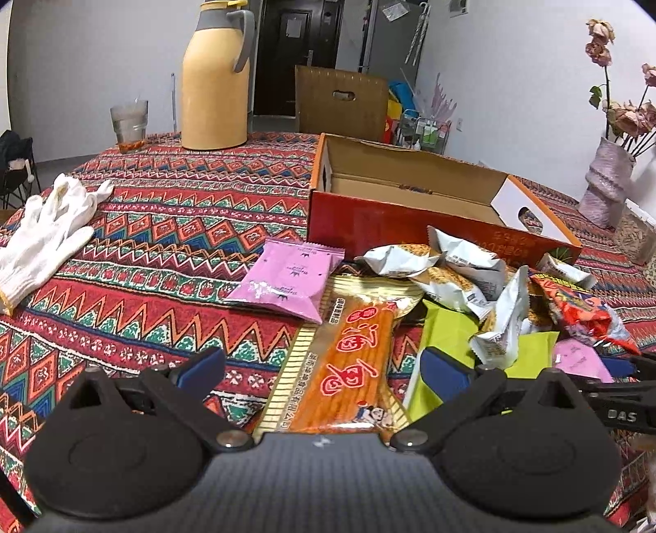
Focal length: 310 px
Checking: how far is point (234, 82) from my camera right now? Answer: 47.2 centimeters.
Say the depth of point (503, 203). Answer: 44.4 centimeters.
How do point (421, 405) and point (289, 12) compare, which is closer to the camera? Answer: Point (421, 405).
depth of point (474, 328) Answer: 19.9 centimeters.
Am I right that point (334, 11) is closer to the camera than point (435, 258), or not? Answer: No.
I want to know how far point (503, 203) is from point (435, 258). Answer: 31.7 centimeters.
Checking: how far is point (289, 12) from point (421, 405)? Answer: 504.8 centimeters.
